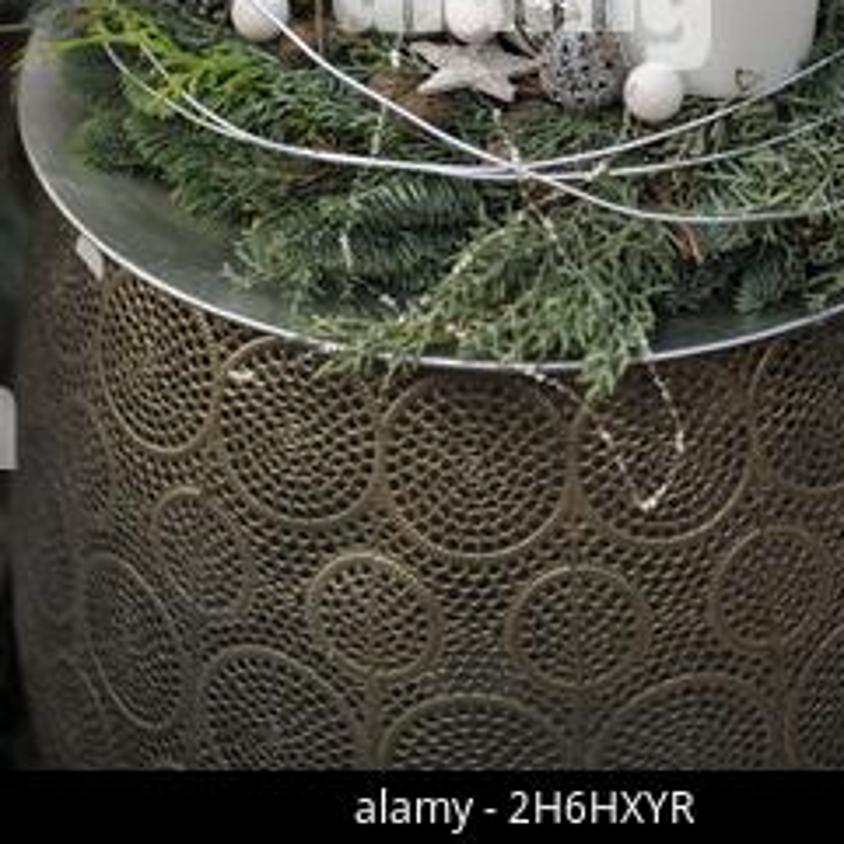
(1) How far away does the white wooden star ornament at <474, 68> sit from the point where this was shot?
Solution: 115.0 cm
